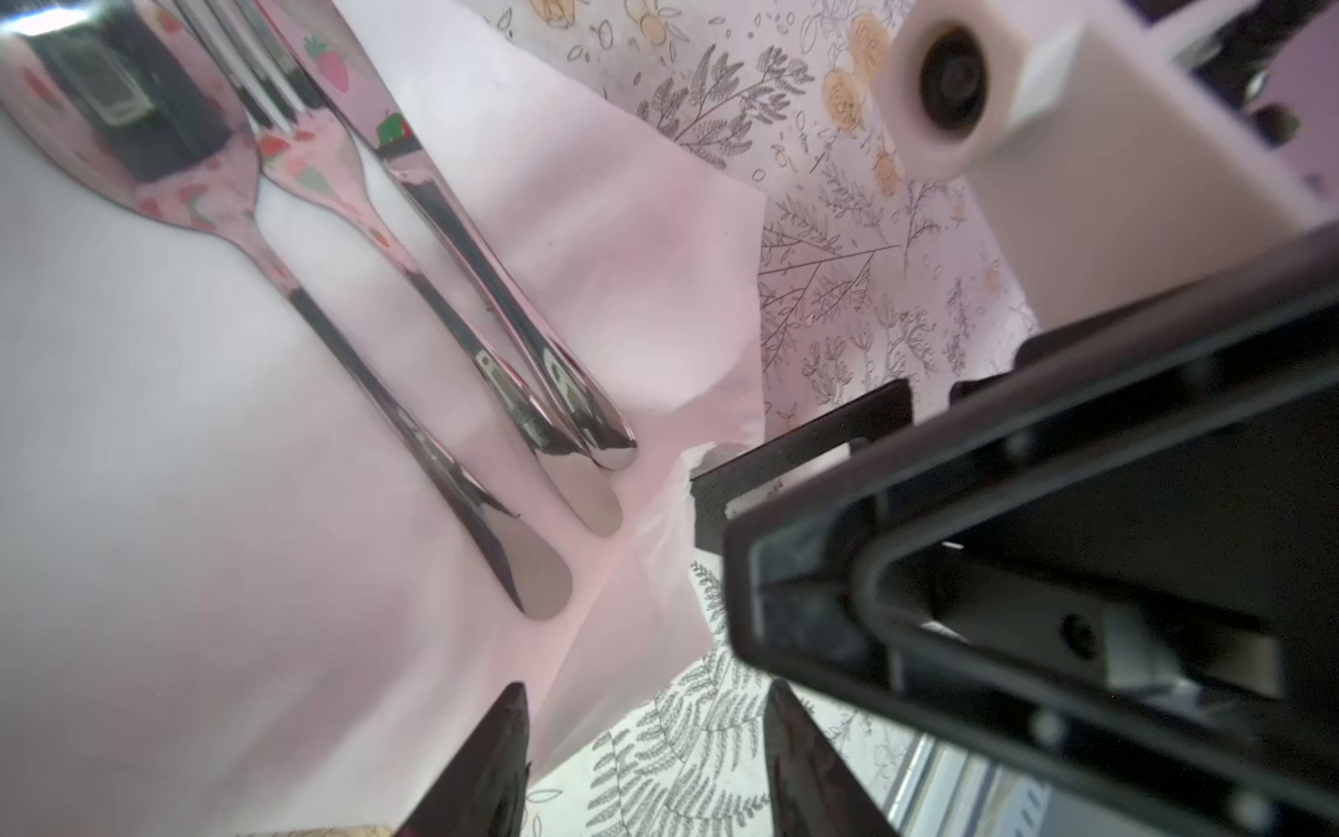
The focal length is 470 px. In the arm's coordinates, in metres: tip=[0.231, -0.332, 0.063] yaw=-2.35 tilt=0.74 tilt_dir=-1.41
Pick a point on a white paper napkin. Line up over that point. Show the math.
White paper napkin: pixel (267, 637)
Spot straight below the gripper: (562, 639)
Error right in the picture ≈ -0.069 m
Error up in the picture ≈ 0.010 m
Picture right, in the arm's axes = (cos(yaw), sin(yaw)) = (cos(-2.35), sin(-2.35)) = (-0.703, -0.711)
Picture up, in the arm's axes = (-sin(yaw), cos(yaw)) = (0.711, -0.703)
Move = error right · picture right + error up · picture up = -0.069 · (-0.703, -0.711) + 0.010 · (0.711, -0.703) = (0.056, 0.042) m
Target = tip + move = (0.231, -0.332) + (0.056, 0.042) = (0.287, -0.290) m
Length of the move = √(0.056² + 0.042²) = 0.070 m
Lined up to begin with (within 0.02 m)? 0.070 ≥ 0.02, so no
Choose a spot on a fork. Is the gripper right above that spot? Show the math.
Fork: pixel (309, 155)
Spot straight below the gripper: (562, 639)
Error right in the picture ≈ -0.069 m
Error up in the picture ≈ 0.118 m
Picture right, in the arm's axes = (cos(yaw), sin(yaw)) = (cos(-2.35), sin(-2.35)) = (-0.703, -0.711)
Picture up, in the arm's axes = (-sin(yaw), cos(yaw)) = (0.711, -0.703)
Move = error right · picture right + error up · picture up = -0.069 · (-0.703, -0.711) + 0.118 · (0.711, -0.703) = (0.132, -0.034) m
Target = tip + move = (0.231, -0.332) + (0.132, -0.034) = (0.363, -0.366) m
Length of the move = √(0.132² + (-0.034)²) = 0.136 m
Lined up (within 0.02 m)? 0.136 ≥ 0.02, so no
